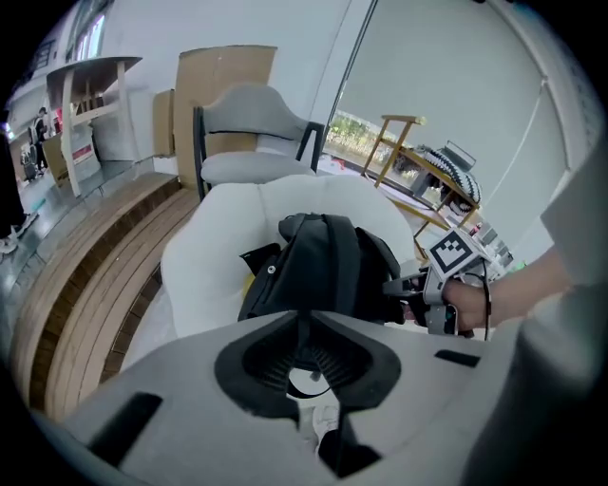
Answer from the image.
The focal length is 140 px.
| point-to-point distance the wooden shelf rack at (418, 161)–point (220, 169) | 28.9 in. |
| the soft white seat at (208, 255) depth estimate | 12.9 in. |
